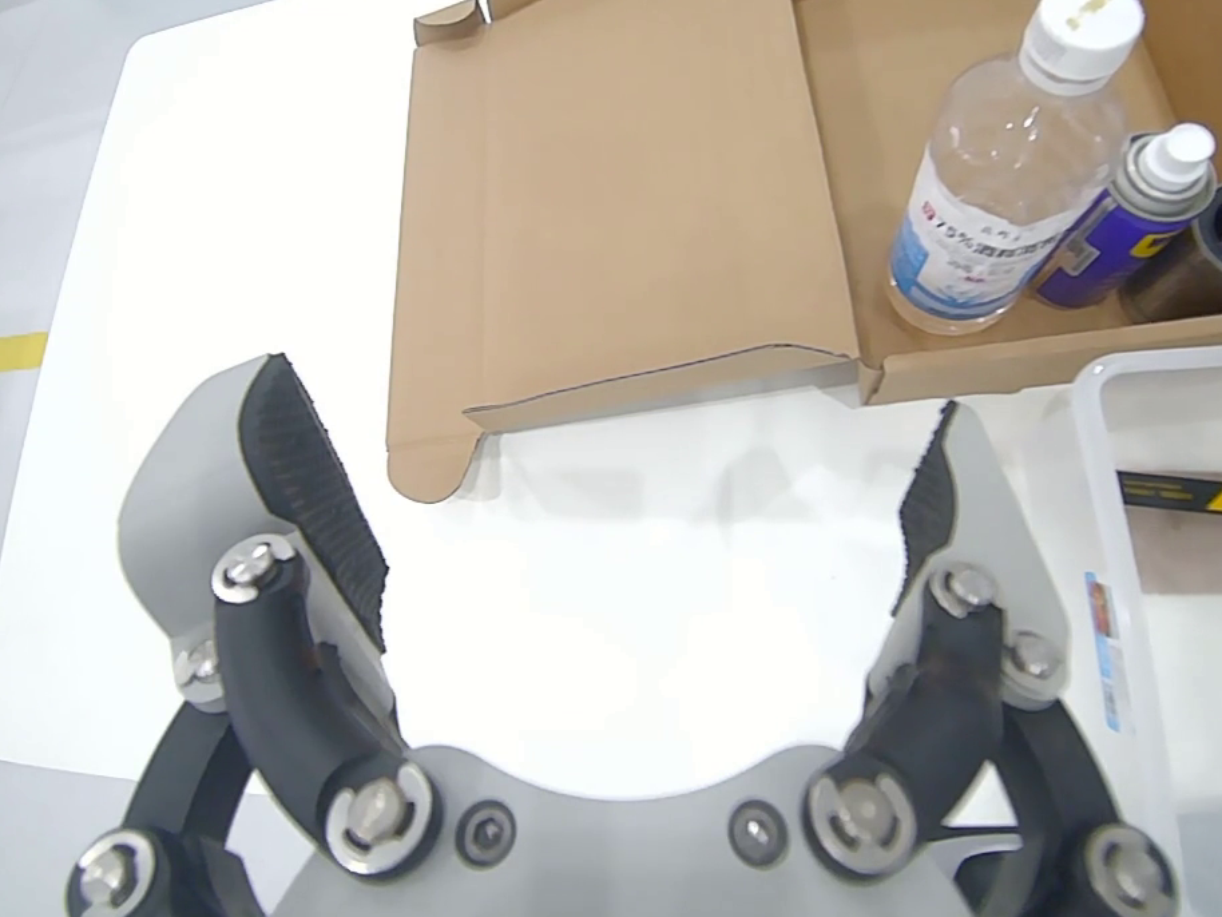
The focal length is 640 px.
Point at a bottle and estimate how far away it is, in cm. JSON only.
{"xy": [1031, 128], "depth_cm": 21.2}
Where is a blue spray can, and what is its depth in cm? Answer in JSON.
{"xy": [1162, 183], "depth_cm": 24.5}
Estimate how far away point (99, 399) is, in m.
0.447
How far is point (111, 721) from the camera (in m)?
0.377
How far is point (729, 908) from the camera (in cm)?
5.4
